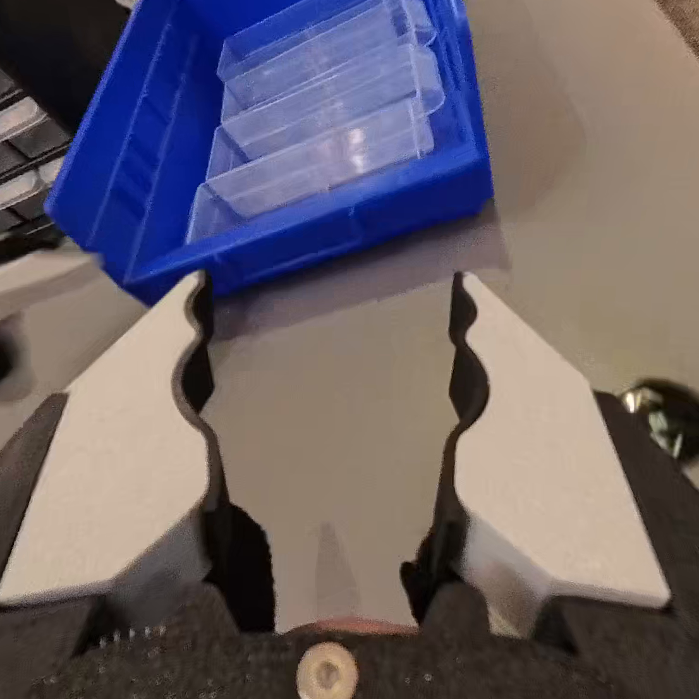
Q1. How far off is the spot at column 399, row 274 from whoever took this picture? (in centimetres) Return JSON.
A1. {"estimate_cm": 26.9}

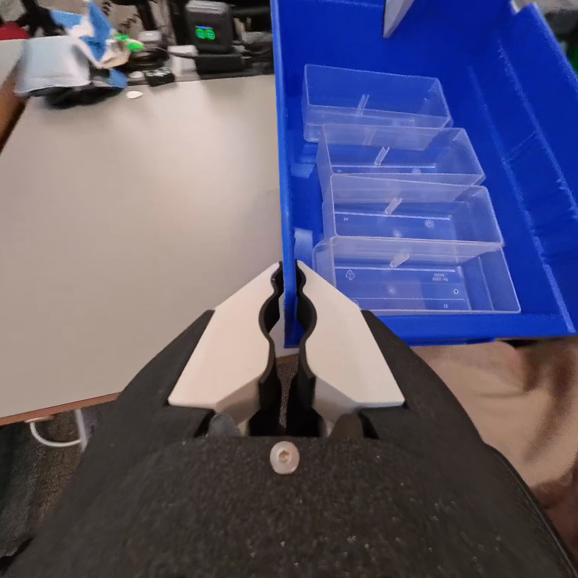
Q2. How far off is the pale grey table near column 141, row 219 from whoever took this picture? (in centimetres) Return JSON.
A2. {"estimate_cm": 31.2}

